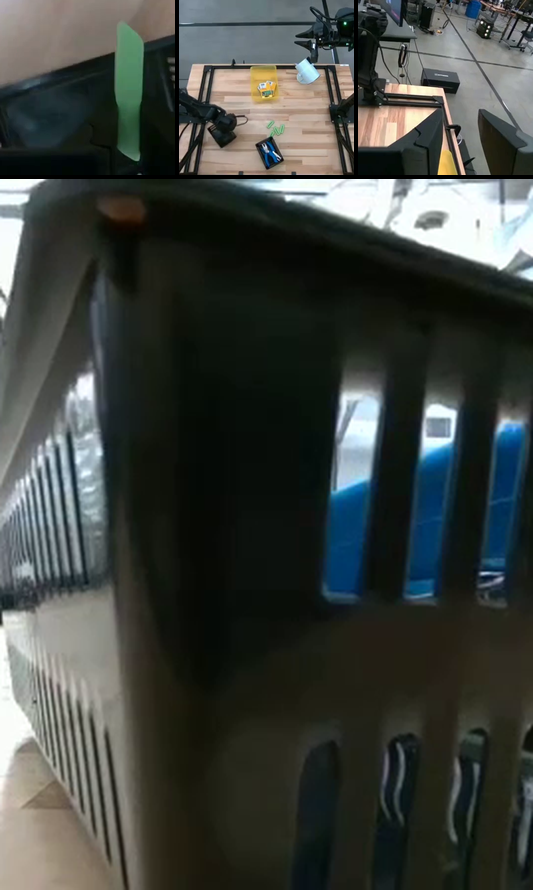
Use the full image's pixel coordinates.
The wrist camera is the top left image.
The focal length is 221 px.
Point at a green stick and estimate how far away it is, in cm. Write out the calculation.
Pixel: (129, 87)
Edges: (115, 91), (142, 91)
Apparent span = 142 - 115 = 27 px
Real span ~ 1.1 cm
Distance from the camera = focal length * real span / apparent span = 221 * 1.1 / 27 = 9.0 cm
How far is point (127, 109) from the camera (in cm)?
8.7
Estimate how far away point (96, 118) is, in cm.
7.6
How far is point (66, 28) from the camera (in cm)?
15.6
